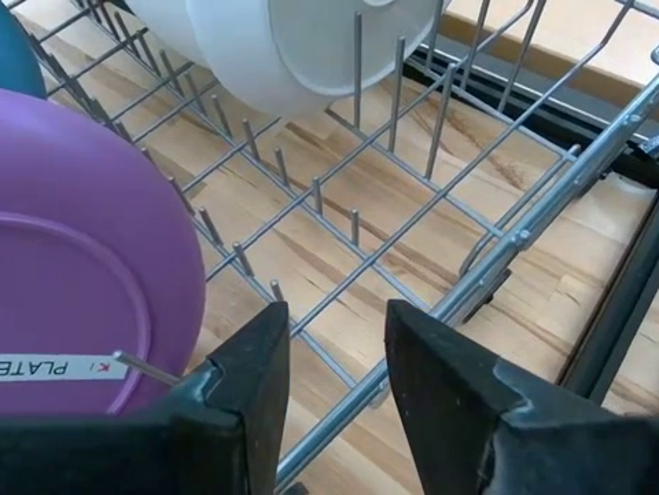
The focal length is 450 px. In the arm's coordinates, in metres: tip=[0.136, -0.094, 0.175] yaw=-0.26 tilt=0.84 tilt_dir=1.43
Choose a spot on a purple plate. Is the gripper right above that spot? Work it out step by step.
Purple plate: pixel (33, 261)
Where the gripper would land: (357, 414)
Offset right in the picture: about -0.106 m
Offset up in the picture: about 0.031 m
Picture right, in the arm's axes = (cos(yaw), sin(yaw)) = (cos(-0.26), sin(-0.26)) = (0.966, -0.257)
Picture up, in the arm's axes = (-sin(yaw), cos(yaw)) = (0.257, 0.966)
Move = offset right * picture right + offset up * picture up = -0.106 * (0.966, -0.257) + 0.031 * (0.257, 0.966) = (-0.094, 0.057) m
Goal = tip + move = (0.136, -0.094) + (-0.094, 0.057) = (0.042, -0.037) m
Distance to move = sqrt((-0.094)^2 + 0.057^2) = 0.110 m
Lined up (within 0.02 m)? 0.110 >= 0.02, so no
